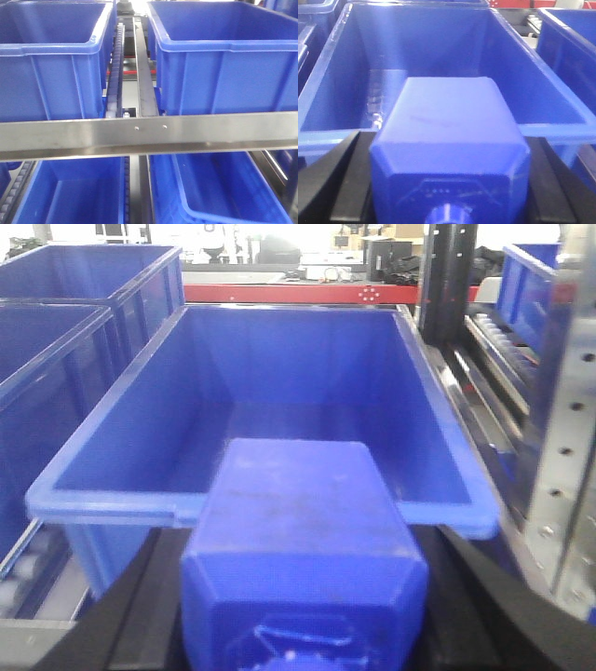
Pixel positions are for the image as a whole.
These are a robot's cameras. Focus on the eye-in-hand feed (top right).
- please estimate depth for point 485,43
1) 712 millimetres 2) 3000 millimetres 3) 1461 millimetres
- 1
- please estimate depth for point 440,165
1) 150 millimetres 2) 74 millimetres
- 2
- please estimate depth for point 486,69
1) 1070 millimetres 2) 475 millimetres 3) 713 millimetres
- 3
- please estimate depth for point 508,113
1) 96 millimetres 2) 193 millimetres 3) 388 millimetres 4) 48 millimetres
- 1
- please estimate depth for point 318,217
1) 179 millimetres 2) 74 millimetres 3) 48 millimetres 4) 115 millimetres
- 2
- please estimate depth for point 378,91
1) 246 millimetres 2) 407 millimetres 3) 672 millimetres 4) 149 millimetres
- 3
